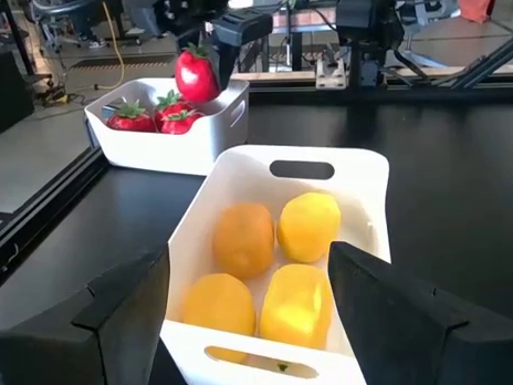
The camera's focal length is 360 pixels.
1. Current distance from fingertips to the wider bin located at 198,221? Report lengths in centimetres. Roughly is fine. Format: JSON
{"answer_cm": 16}
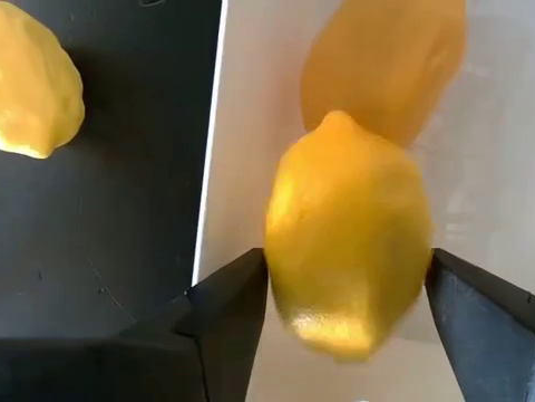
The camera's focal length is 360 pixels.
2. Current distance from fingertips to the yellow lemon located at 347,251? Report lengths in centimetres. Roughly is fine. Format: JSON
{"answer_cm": 2}
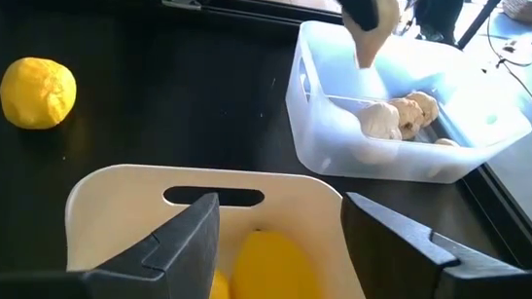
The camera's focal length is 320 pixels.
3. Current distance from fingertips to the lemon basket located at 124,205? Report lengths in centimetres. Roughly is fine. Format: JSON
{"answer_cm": 11}
